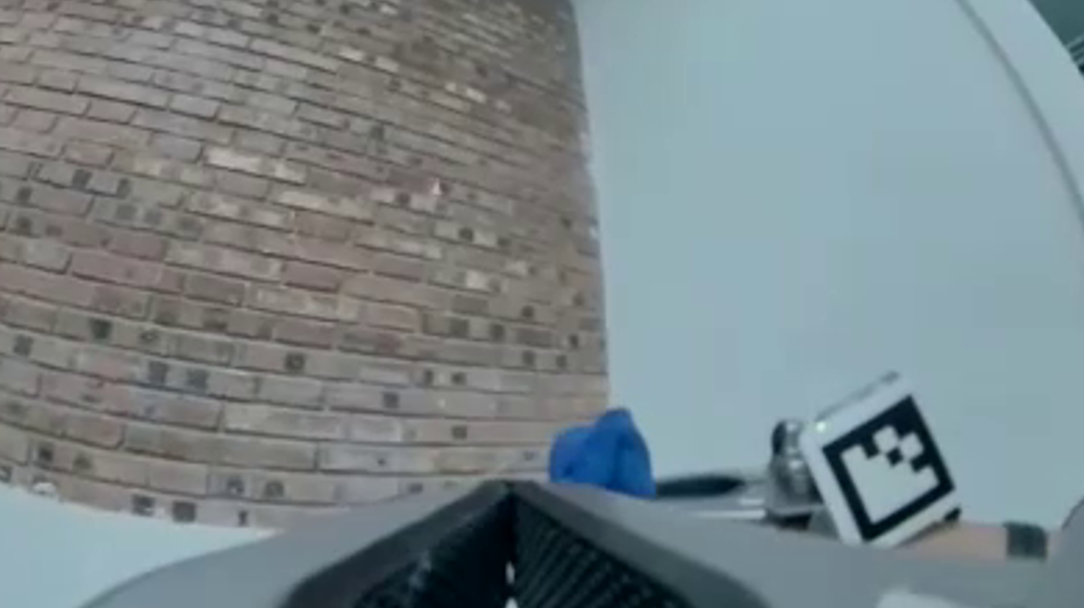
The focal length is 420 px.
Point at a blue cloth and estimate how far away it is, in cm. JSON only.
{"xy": [604, 453], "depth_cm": 22.9}
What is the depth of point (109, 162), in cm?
67.8
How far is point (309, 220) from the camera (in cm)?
85.4
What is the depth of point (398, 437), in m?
0.808
